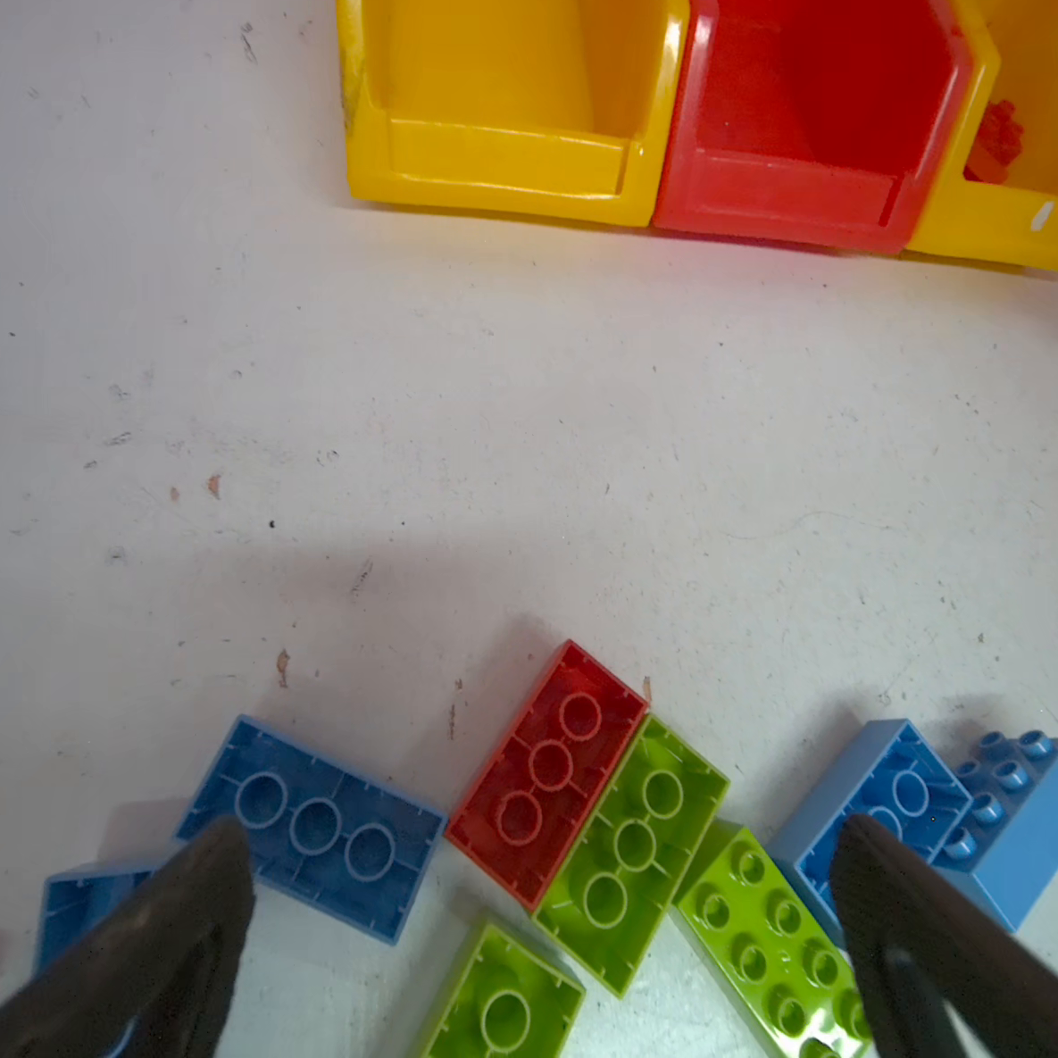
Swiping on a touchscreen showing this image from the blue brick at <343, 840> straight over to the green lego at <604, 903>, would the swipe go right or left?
Right

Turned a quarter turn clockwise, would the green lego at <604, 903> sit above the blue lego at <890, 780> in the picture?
Yes

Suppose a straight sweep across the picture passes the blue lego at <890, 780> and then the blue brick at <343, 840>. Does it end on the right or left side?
Left

